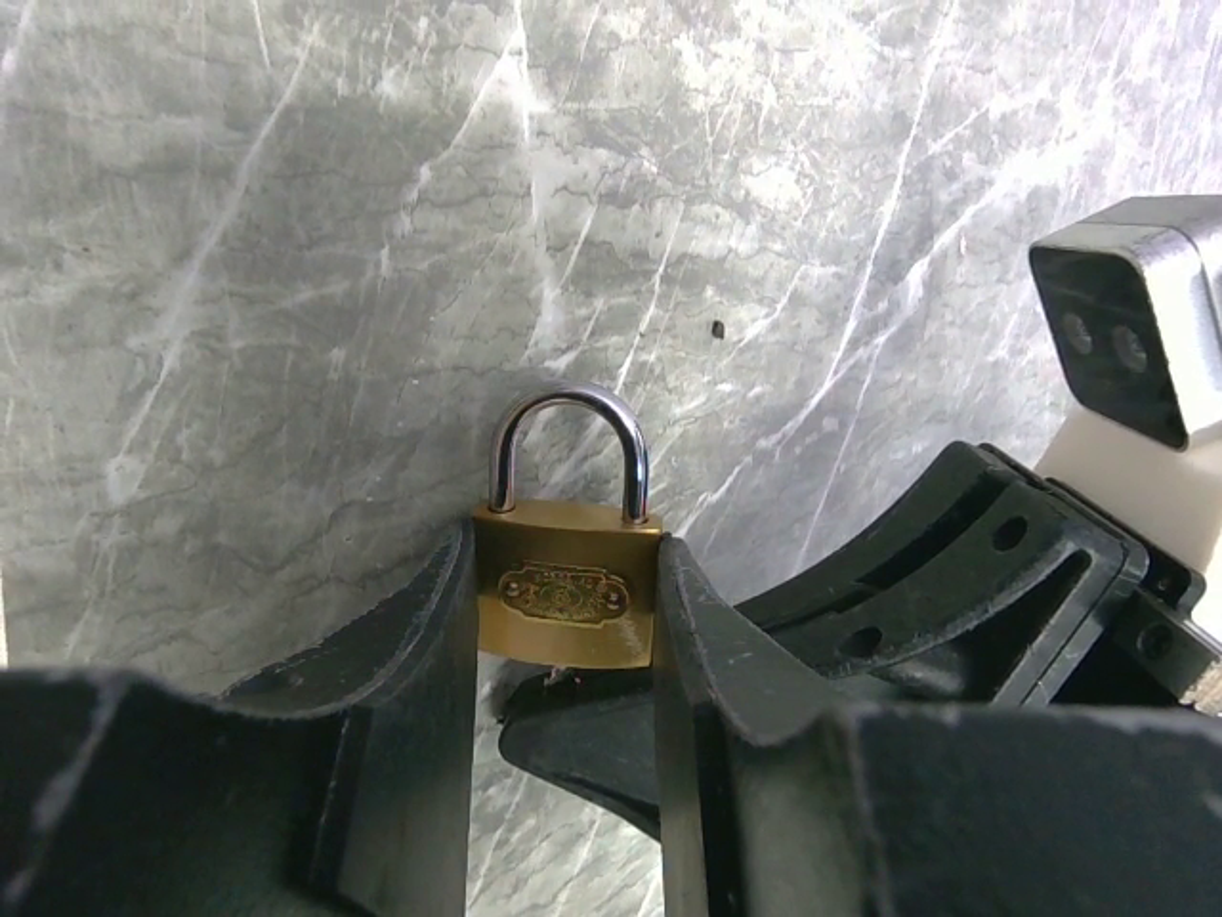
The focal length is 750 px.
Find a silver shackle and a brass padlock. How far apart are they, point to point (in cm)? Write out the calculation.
Silver shackle: pixel (587, 396), depth: about 14.4 cm
Brass padlock: pixel (566, 572), depth: about 14.6 cm
Offset across the image: about 3.4 cm
Depth offset = 14.6 - 14.4 = 0.2 cm
Straight-line distance = sqrt(offset across the image^2 + depth offset^2) = sqrt(3.4^2 + 0.2^2) = 3.4 cm
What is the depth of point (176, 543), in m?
0.119
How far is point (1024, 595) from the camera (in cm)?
13.2
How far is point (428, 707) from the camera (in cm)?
7.6
